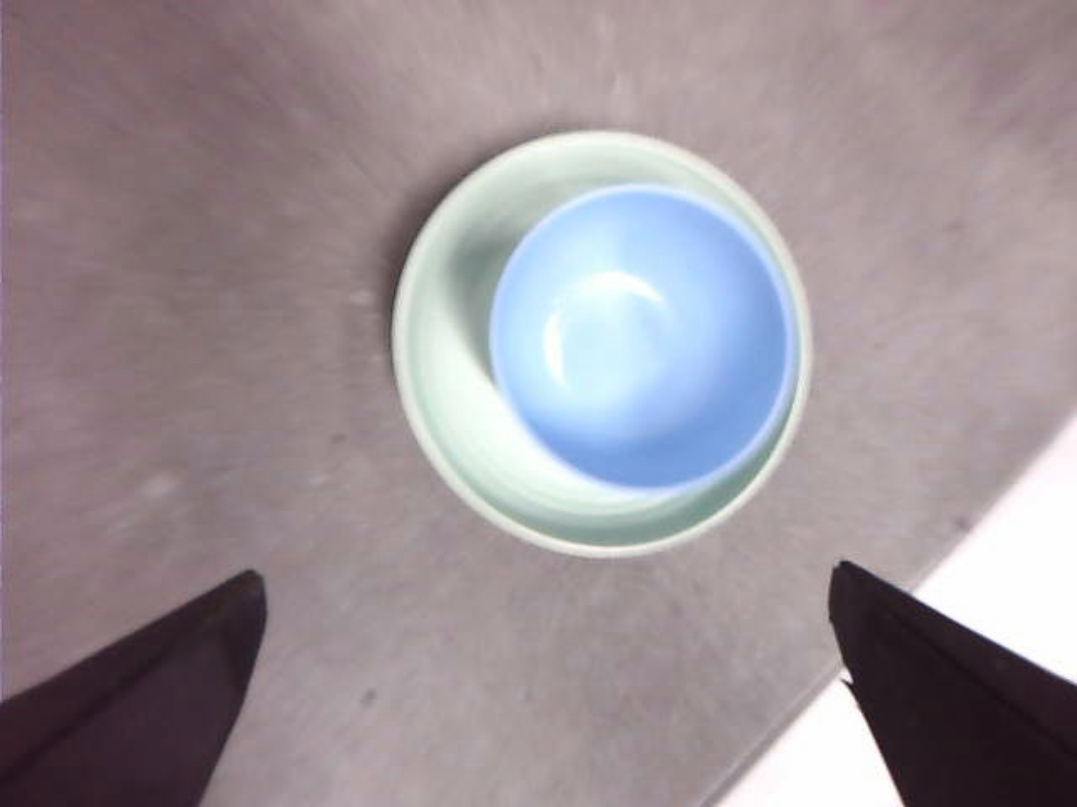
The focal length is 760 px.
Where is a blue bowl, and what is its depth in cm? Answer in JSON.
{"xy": [645, 348], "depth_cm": 39.4}
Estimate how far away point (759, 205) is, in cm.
41.3
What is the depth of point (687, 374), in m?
0.383
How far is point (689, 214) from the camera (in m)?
0.347
